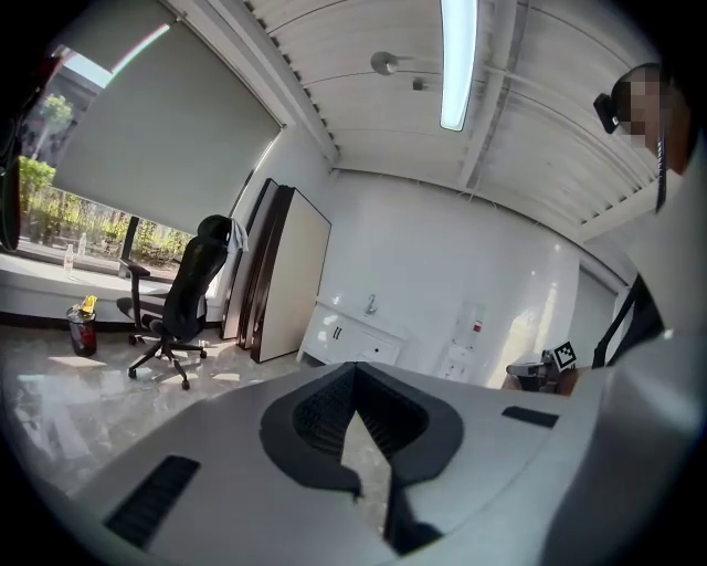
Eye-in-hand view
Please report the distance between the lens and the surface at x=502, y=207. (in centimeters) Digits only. 174.3
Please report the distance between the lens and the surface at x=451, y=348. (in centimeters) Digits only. 141.0
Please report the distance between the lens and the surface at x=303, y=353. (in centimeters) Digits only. 181.1
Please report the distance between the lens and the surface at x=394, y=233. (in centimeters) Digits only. 215.4
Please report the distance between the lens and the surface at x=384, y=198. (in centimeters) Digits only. 225.6
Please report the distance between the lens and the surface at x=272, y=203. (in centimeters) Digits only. 166.2
